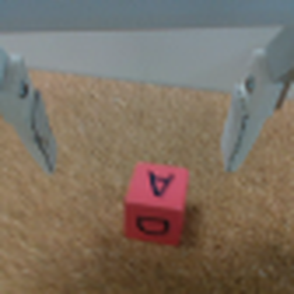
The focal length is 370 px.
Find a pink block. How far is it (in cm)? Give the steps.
Location: (155, 204)
Edge pixels: (151, 239), (159, 165)
Span in the image = √((159 − 151)² + (239 − 165)²) = 74 px
True span ≈ 4.4 cm
Distance from the camera = focal length × true span / span in the image = 370 × 4.4 / 74 = 22.0 cm
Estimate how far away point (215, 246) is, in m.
0.229
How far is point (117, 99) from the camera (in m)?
0.343
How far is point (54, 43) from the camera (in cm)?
38.8
